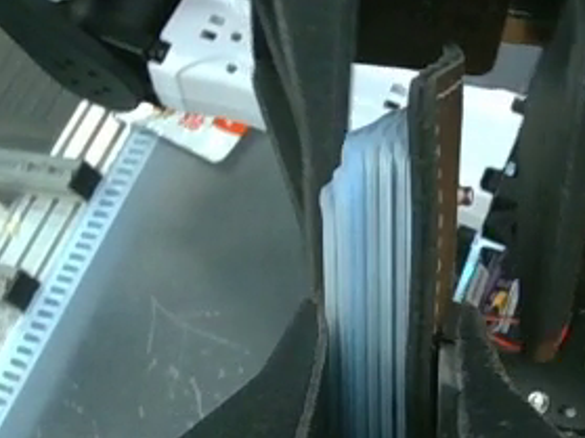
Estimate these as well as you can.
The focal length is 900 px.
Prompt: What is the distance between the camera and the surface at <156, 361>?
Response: 69.5 centimeters

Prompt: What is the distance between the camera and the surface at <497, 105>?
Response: 47.0 centimeters

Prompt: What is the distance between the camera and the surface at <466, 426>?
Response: 9.0 centimeters

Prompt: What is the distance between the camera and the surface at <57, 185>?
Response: 83.4 centimeters

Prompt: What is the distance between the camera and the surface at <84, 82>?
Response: 50.8 centimeters

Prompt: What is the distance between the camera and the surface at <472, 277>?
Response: 51.3 centimeters

